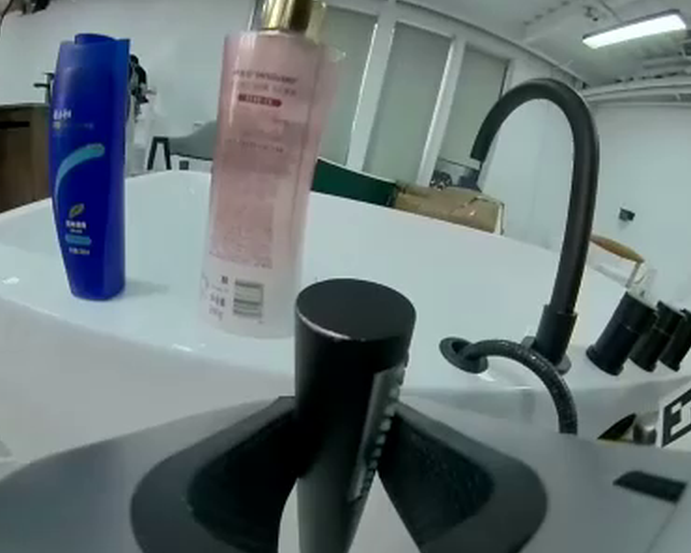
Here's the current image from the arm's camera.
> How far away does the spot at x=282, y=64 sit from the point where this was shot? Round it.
5 in
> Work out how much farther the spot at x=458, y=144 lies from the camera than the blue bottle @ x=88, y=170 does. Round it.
131 in
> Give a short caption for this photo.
Gripper holding a black cylinder by a white tub
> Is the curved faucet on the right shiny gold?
No, the curved faucet is black.
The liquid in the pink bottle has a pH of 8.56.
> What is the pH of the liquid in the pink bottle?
8.56
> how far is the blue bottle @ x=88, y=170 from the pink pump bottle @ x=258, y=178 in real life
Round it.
5 in
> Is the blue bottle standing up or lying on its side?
The blue bottle is standing upright.
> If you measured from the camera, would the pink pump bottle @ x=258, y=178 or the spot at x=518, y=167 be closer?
the pink pump bottle @ x=258, y=178
